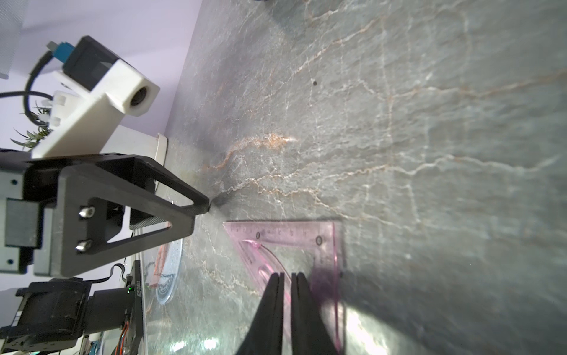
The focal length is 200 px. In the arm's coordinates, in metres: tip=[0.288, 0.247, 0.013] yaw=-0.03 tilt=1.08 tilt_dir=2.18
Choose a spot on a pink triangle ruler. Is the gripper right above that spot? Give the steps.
Pink triangle ruler: at (294, 243)
Where the gripper would land: (301, 283)
Gap right in the image ≈ -0.005 m
Gap up in the image ≈ 0.018 m
Image right, in the arm's axes = (cos(yaw), sin(yaw)) = (cos(-0.03), sin(-0.03)) = (1.000, -0.030)
Image up, in the arm's axes = (-sin(yaw), cos(yaw)) = (0.030, 1.000)
Move = gap right × image right + gap up × image up = -0.005 × (1.000, -0.030) + 0.018 × (0.030, 1.000) = (-0.004, 0.018) m
Target = tip + move = (0.288, 0.247) + (-0.004, 0.018) = (0.284, 0.265) m
Length of the move = √((-0.004)² + 0.018²) = 0.018 m
Lined up (within 0.02 m)? 0.018 < 0.02, so yes
